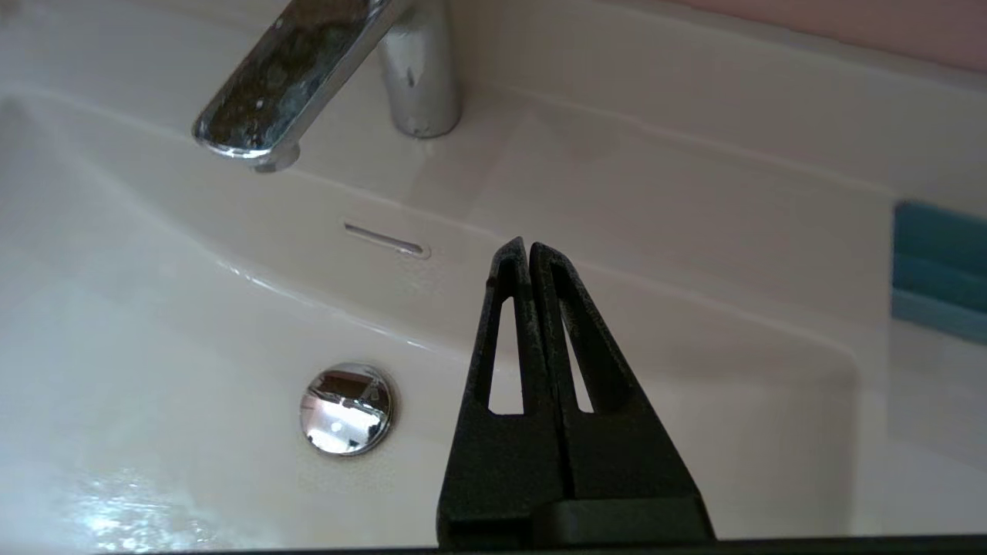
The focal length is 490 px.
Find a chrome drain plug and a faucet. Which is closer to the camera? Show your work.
Chrome drain plug: pixel (347, 409), depth ~ 35.7 cm
Faucet: pixel (308, 70), depth ~ 21.1 cm
Compare the depths: 21.1 < 35.7
Closer: faucet
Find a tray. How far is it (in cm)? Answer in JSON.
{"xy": [941, 270], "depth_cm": 31.7}
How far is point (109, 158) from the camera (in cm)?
38.0
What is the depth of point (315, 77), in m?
0.209
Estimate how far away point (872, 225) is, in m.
0.290
